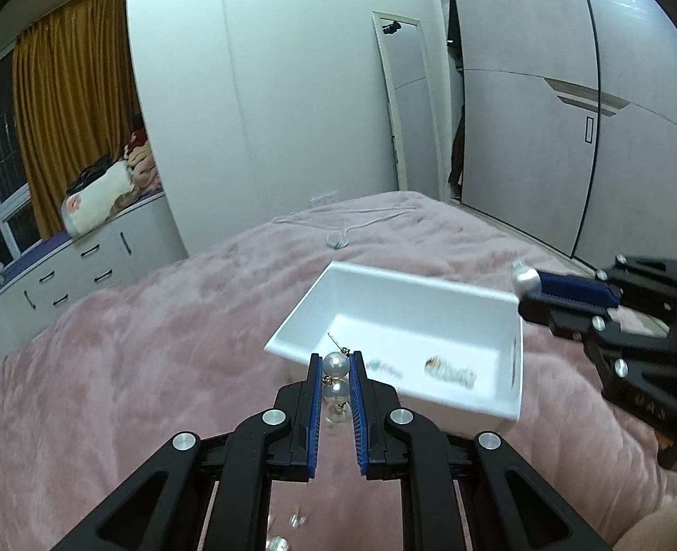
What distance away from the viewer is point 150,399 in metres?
0.333

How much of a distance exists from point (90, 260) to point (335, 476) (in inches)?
63.09

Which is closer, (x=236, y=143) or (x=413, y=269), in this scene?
(x=413, y=269)

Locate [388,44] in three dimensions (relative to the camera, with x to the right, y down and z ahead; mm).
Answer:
(288, -1281, 1201)

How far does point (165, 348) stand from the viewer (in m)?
0.421

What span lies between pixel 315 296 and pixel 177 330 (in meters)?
0.272

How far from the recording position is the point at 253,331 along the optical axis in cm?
45.9

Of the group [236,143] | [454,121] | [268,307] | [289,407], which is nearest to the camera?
[289,407]

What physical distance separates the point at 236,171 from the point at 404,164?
921mm

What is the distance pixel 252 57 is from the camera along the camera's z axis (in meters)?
0.914

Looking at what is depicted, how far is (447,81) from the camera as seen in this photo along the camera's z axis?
1.474 meters

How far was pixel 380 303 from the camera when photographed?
17.12 inches

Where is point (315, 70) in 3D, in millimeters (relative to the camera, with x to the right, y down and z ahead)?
(-100, -959, 1097)

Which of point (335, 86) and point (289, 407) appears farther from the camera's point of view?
point (335, 86)

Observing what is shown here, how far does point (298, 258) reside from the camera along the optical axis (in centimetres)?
60.6

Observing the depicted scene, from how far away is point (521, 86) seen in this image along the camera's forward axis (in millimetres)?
1090

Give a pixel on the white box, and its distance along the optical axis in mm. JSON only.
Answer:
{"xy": [513, 392], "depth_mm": 248}

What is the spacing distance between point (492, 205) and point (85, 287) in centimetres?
253.6

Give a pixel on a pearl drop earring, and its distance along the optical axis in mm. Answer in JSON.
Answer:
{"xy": [336, 380], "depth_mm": 113}
